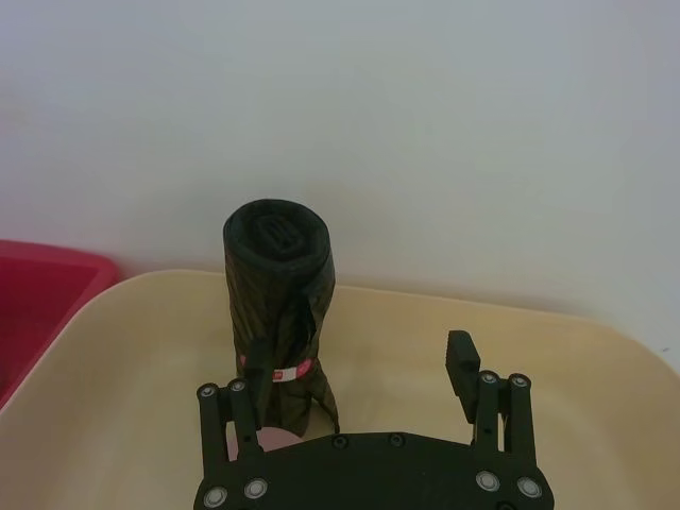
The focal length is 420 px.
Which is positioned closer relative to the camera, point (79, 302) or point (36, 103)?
point (36, 103)

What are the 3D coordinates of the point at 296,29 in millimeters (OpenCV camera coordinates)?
(-19, -94, 172)

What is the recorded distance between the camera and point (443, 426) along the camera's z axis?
0.888 ft

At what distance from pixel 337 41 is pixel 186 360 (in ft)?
0.740

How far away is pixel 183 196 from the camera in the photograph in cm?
24.2

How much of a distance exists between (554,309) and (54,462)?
0.309 meters

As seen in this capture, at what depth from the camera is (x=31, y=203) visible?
261 mm

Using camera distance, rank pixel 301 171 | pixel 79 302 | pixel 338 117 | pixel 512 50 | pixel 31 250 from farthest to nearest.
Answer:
pixel 31 250
pixel 79 302
pixel 301 171
pixel 338 117
pixel 512 50

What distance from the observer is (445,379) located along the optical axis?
0.289 m

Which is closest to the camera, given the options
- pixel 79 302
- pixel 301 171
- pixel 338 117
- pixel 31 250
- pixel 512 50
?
pixel 512 50

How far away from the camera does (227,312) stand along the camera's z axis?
27.5 cm

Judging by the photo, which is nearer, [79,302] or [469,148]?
[469,148]

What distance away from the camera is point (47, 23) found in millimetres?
185

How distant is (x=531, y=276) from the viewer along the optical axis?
0.260 meters

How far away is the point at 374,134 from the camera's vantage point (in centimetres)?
20.2

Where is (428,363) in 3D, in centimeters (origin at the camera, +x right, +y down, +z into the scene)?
(6.0, 7.5, 28.8)

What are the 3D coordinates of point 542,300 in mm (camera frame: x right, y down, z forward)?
(132, 30, 274)

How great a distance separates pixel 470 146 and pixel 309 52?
0.087m

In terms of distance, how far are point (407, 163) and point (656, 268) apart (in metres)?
0.169

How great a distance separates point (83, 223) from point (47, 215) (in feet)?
0.076

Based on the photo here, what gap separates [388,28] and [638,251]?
0.631 feet

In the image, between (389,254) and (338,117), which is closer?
(338,117)

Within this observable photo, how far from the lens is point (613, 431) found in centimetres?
27.6
